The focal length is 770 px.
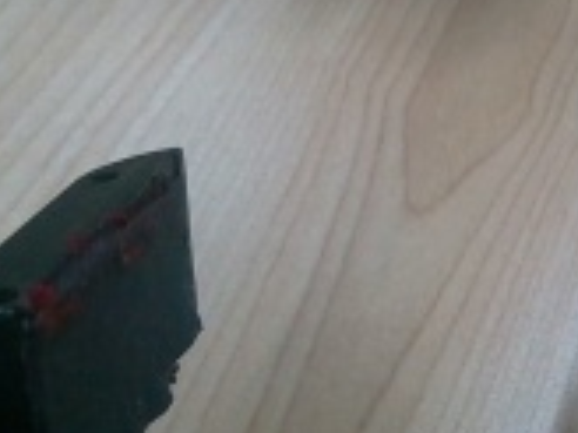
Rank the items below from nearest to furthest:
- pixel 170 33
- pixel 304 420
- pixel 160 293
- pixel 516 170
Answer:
pixel 160 293
pixel 304 420
pixel 516 170
pixel 170 33

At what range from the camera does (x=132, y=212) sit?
0.254 ft

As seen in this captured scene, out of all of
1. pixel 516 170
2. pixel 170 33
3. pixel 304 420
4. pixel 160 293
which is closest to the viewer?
pixel 160 293

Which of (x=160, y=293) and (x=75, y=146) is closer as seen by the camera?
(x=160, y=293)

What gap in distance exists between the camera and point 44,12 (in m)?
0.163

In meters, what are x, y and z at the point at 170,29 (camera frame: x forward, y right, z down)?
(0.159, -0.023, -0.038)

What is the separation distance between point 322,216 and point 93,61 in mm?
57

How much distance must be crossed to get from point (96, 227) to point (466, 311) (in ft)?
0.229

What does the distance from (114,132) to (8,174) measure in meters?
0.019

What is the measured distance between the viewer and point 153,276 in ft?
0.263

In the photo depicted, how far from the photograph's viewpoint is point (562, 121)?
0.470 feet

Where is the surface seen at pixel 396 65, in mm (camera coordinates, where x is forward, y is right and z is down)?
(152, 22, -31)

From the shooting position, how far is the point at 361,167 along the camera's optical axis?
0.140 meters

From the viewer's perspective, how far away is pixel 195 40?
15.8 cm

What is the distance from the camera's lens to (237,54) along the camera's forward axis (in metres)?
0.155

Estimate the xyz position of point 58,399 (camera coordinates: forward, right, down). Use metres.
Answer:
(0.068, -0.019, 0.015)

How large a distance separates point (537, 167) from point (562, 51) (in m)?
0.031

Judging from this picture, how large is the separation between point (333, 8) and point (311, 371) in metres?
0.079

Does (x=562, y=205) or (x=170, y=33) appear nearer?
(x=562, y=205)

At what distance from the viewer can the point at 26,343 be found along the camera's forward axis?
0.064 m

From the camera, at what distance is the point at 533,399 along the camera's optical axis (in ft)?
0.382

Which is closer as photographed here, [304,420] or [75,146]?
[304,420]

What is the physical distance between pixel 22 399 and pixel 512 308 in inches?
3.23
